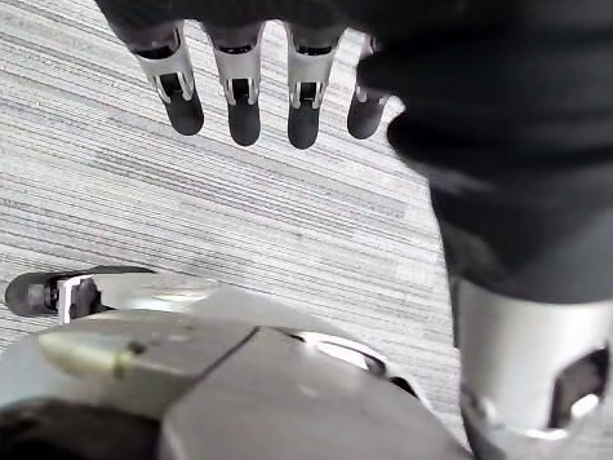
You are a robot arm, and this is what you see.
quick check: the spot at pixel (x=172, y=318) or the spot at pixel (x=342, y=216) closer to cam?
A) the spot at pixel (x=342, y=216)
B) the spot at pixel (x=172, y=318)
B
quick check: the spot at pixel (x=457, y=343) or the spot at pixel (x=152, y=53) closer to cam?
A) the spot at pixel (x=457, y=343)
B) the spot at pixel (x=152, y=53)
A
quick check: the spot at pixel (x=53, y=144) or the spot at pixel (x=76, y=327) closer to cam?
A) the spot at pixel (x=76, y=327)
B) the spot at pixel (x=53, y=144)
A
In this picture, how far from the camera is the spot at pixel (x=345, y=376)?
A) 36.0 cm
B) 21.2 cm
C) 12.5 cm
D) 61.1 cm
C
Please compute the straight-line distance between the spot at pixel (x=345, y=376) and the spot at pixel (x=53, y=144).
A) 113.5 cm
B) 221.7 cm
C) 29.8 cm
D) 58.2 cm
D
